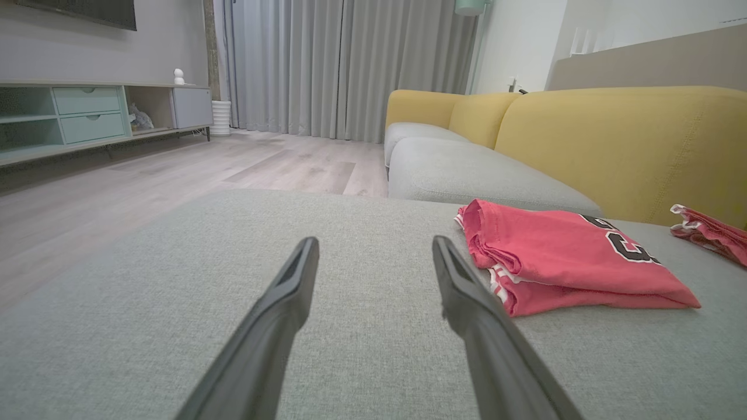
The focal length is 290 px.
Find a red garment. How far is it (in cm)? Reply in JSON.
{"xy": [564, 261], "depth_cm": 27.8}
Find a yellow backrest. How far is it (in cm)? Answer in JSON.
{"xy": [642, 146], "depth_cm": 72.2}
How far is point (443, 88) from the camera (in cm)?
357.4
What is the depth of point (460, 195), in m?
0.743
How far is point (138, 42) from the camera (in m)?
2.171
